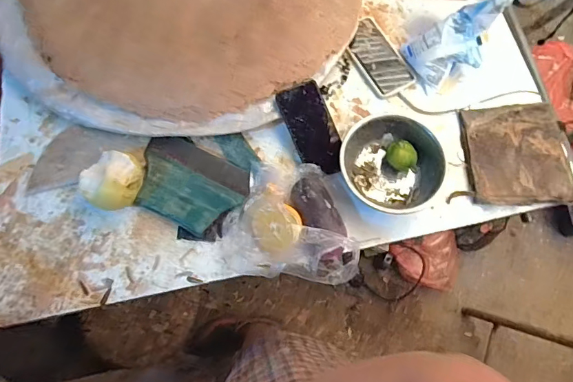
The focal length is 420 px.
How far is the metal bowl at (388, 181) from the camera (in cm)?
68.9
